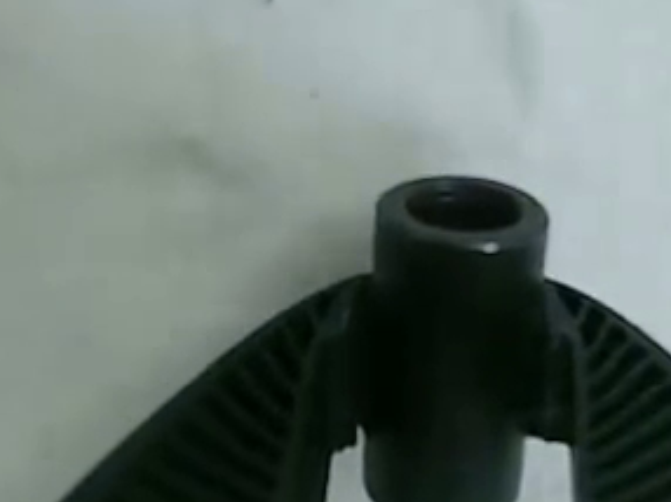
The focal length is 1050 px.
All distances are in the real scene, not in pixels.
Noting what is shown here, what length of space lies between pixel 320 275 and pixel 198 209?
0.058 ft

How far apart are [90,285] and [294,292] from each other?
0.082ft

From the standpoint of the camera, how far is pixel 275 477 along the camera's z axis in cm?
10.1

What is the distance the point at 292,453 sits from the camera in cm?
10.5

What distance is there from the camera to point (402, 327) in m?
0.12

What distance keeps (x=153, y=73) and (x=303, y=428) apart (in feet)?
0.16

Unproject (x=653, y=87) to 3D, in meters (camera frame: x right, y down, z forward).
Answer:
(0.041, -0.021, 0.133)

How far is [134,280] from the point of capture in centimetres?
13.8

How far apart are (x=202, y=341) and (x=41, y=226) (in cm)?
2.4

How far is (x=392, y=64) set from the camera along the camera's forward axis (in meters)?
0.13

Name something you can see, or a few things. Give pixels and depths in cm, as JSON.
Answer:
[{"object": "black sleeve", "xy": [453, 404], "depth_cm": 12.3}]

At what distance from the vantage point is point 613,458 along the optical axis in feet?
0.33

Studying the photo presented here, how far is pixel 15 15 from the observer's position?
0.13 metres

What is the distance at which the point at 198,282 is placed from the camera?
0.14 m

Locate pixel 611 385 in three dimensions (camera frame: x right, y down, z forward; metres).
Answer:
(0.029, 0.014, 0.110)
